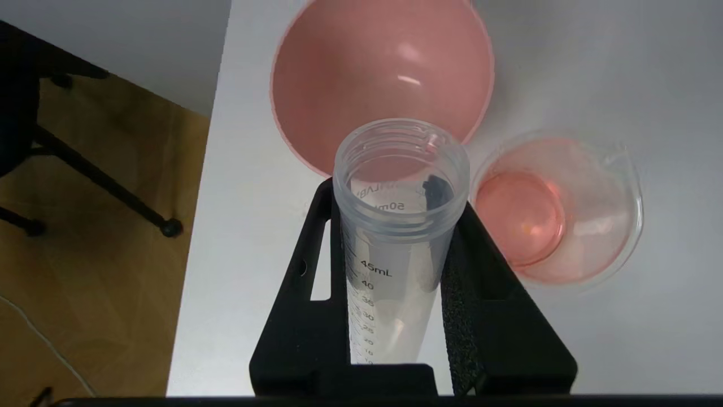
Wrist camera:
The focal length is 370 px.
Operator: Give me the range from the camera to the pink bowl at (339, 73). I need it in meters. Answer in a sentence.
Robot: In camera coordinates, the pink bowl at (339, 73) has a depth of 0.304 meters.
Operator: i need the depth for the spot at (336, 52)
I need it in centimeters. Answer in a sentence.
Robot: In camera coordinates, the spot at (336, 52) has a depth of 29.6 centimeters.
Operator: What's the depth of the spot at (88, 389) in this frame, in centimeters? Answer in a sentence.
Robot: From where the picture was taken, the spot at (88, 389) is about 132.1 centimeters away.
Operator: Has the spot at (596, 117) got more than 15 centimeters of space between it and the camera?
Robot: Yes
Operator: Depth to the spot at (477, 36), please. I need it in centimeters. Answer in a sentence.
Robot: From where the picture was taken, the spot at (477, 36) is about 24.6 centimeters away.
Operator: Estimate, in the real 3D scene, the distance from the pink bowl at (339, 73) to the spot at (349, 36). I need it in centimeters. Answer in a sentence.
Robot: The distance from the pink bowl at (339, 73) to the spot at (349, 36) is 3.0 centimeters.
